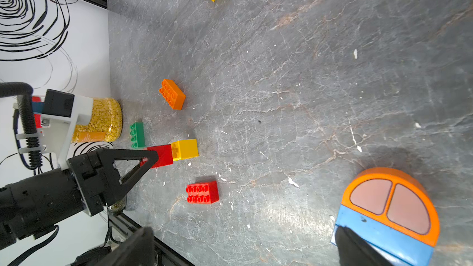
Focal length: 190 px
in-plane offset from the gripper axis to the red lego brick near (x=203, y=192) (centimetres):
left by 7.4 and down by 14.4
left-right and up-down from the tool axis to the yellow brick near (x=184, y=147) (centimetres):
left by 11.2 and down by 8.9
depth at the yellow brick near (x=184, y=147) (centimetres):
33.8
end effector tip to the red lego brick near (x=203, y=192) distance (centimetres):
24.2
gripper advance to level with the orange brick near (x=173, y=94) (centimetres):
29.4
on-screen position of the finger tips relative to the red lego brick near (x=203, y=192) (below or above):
below
